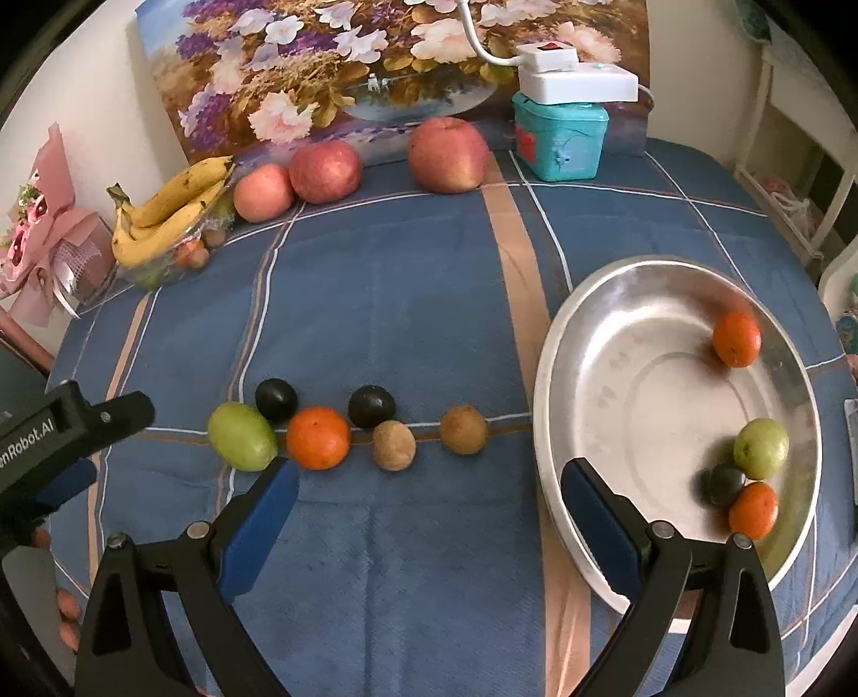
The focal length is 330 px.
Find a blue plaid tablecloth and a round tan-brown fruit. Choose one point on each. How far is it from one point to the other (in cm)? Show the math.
Blue plaid tablecloth: pixel (407, 299), depth ≈ 21.8 cm
Round tan-brown fruit: pixel (394, 445), depth ≈ 15.9 cm
Difference across the image ≈ 8.4 cm
Depth difference = 21.8 − 15.9 = 5.9 cm
Distance = √(difference across the image² + depth difference²) = √(8.4² + 5.9²) = 10.3 cm
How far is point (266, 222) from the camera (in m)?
0.304
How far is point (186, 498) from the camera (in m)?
0.177
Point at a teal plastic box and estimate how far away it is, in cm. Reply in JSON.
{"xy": [561, 140], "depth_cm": 22.3}
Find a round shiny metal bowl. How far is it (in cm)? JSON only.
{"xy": [633, 407], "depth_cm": 16.5}
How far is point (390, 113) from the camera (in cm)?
27.4
